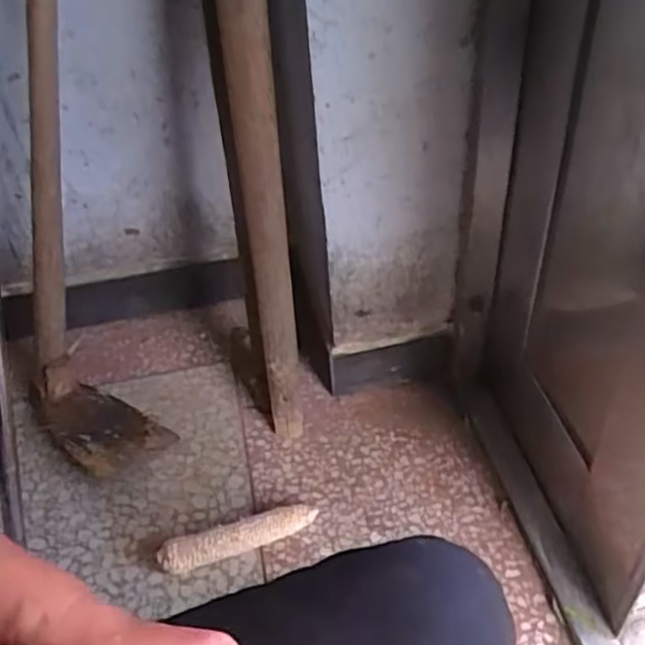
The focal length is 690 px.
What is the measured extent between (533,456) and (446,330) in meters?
0.234

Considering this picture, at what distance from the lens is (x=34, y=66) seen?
0.787 metres

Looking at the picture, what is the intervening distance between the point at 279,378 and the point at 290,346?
56mm

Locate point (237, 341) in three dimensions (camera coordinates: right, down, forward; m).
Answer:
(-0.153, 0.034, 1.235)

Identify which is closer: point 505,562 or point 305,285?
point 505,562

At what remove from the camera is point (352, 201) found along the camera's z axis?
0.936 m

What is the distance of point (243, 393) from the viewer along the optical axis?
44.91 inches

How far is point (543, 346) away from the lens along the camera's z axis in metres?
1.178

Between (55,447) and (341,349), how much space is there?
47.0cm

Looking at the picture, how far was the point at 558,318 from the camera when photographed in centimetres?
113.7

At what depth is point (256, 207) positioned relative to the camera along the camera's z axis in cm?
95.3

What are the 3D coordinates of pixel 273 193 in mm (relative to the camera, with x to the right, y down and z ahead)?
(-65, -172, 915)

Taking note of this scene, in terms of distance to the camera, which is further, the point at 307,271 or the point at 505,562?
the point at 307,271

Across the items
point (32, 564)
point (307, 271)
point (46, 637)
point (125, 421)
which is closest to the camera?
point (46, 637)

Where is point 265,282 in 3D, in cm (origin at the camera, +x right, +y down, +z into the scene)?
(-7.8, -5.4, 93.8)

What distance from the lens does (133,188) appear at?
1152 millimetres

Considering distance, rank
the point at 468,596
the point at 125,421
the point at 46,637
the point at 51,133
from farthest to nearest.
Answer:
the point at 125,421, the point at 51,133, the point at 468,596, the point at 46,637

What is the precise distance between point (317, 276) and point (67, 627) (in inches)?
49.37

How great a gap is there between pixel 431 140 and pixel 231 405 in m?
0.528

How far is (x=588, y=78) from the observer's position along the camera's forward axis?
720 mm

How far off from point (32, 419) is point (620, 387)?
1004 mm

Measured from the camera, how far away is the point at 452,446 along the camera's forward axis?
41.15 inches
